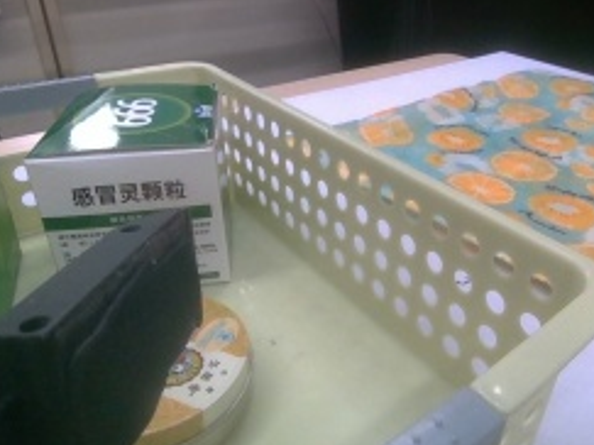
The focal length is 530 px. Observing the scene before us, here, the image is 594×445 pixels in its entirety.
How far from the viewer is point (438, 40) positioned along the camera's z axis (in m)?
1.353

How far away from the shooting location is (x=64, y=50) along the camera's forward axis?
4.651ft

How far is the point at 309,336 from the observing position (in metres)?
0.245

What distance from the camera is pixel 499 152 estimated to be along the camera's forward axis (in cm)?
40.0

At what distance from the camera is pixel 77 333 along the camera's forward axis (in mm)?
69

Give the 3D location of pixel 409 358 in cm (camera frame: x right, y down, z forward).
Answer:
(4.9, 5.9, 22.8)

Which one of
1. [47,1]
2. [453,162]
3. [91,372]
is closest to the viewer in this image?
[91,372]

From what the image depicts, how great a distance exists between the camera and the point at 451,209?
18.6 cm

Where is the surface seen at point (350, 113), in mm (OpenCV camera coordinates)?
(50, -100, 482)

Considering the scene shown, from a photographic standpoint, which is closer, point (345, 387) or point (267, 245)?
point (345, 387)

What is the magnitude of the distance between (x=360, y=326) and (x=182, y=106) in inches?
5.69

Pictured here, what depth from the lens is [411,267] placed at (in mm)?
213

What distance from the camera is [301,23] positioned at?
1686 millimetres

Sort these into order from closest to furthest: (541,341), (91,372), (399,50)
(91,372), (541,341), (399,50)

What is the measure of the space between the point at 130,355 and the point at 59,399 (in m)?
0.014

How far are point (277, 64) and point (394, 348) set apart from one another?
1585 mm

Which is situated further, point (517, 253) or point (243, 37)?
point (243, 37)

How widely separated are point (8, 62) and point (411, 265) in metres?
1.425

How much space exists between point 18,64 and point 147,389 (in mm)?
1502

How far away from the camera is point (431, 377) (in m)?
0.218

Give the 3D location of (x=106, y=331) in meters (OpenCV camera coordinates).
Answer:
(-0.024, 0.014, 0.074)

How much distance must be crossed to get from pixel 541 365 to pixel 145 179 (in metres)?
0.185

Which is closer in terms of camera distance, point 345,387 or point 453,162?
point 345,387
